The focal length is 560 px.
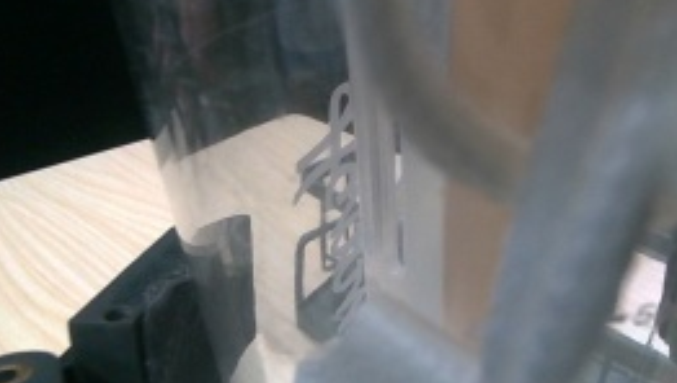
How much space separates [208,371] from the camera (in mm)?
84

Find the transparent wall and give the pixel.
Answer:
[288,148]

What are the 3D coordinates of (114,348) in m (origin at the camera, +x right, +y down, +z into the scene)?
(-0.026, 0.018, 0.069)

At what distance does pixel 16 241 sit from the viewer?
429mm

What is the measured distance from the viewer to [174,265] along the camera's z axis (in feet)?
0.271

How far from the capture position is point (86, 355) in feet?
0.229

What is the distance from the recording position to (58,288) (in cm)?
38.2

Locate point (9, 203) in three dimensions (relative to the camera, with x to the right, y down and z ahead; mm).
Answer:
(-259, 9, 479)

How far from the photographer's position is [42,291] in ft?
1.241

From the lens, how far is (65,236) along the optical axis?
0.435 metres

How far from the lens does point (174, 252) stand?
8.6cm
